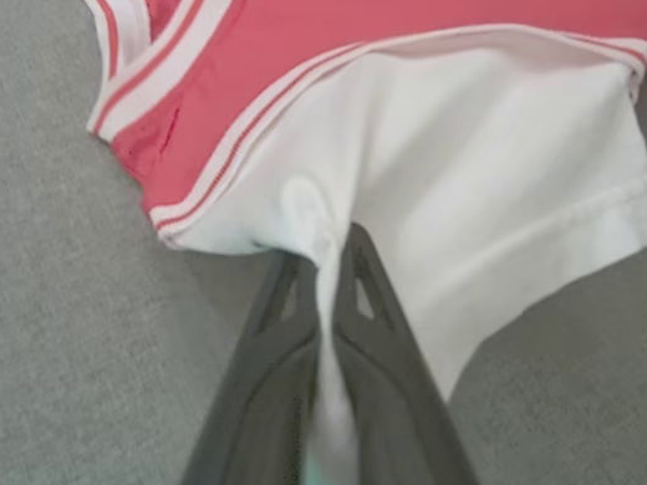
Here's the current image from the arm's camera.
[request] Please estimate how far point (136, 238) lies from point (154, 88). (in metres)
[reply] 0.057
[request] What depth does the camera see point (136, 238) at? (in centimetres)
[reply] 19.9
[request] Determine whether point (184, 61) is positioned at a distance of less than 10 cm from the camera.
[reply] No
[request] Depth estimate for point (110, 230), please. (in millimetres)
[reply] 200
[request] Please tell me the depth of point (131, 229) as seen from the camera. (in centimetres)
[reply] 20.1
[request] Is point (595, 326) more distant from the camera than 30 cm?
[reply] No
